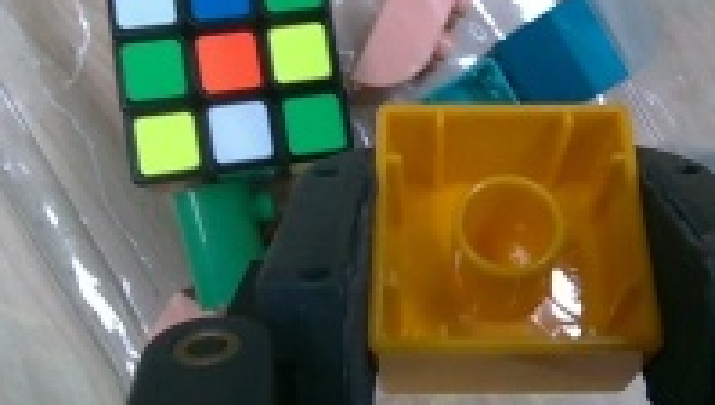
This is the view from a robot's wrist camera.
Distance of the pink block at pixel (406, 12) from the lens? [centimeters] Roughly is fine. About 23 cm
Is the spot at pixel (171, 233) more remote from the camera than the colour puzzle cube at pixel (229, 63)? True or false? True
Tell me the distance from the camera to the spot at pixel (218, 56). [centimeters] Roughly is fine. About 20 cm
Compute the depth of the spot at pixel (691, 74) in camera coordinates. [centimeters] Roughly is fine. About 28 cm
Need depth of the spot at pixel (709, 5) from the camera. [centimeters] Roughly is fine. About 28 cm
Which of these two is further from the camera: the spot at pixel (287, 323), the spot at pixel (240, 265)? The spot at pixel (240, 265)
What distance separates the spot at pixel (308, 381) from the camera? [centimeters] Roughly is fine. About 7 cm
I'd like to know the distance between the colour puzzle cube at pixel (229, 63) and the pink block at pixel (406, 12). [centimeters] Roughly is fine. About 6 cm
